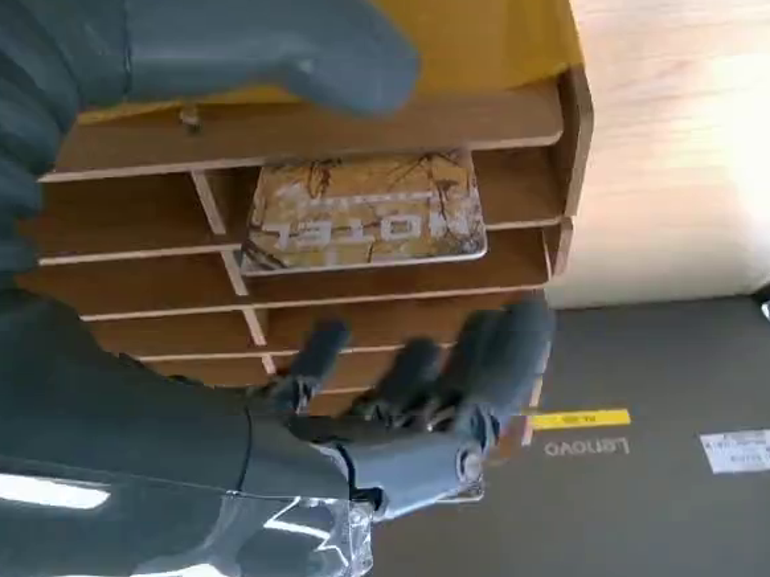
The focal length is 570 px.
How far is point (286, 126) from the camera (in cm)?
15.2
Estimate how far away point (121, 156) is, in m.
0.150
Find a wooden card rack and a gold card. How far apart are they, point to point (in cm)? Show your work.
Wooden card rack: at (303, 127), depth ≈ 15.1 cm
Gold card: at (364, 212), depth ≈ 13.5 cm
Offset across the image ≈ 3.1 cm
Depth offset = 15.1 - 13.5 = 1.6 cm
Distance = √(offset across the image² + depth offset²) = √(3.1² + 1.6²) = 3.5 cm
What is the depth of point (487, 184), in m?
0.174
